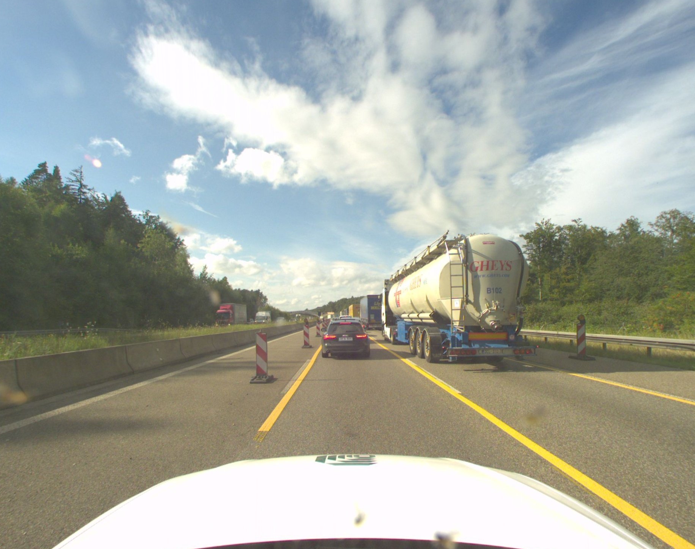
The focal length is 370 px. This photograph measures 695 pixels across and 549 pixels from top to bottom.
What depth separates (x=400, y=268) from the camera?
17.7 meters

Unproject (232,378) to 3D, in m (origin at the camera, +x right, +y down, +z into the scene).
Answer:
(-2.97, 2.64, 9.12)

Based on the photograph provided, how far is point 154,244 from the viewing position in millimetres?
56595

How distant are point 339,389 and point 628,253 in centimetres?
7465

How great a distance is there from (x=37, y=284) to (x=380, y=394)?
40544 millimetres

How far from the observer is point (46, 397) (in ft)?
23.2

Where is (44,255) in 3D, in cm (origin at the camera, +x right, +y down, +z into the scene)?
(-2765, -166, 3329)

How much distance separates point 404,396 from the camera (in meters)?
6.77

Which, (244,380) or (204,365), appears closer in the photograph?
(244,380)

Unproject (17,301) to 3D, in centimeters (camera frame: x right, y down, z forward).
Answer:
(-2907, 239, 3159)

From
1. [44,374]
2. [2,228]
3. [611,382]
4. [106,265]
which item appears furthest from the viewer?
[106,265]

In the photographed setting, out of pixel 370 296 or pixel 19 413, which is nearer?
pixel 19 413

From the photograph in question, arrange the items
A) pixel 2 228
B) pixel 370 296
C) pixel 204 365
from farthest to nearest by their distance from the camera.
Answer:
pixel 370 296
pixel 2 228
pixel 204 365

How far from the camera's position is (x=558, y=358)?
487 inches

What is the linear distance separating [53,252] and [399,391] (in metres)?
48.8

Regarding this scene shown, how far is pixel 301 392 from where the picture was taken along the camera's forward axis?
23.9 feet

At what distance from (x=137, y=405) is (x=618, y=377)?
34.0 ft

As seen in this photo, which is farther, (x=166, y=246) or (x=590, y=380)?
(x=166, y=246)

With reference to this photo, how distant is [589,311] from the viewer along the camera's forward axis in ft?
94.4

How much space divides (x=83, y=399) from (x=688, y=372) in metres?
13.8

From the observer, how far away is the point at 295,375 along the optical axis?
9.43 meters

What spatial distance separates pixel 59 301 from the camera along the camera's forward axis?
36.4 meters

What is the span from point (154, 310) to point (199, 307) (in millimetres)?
16508
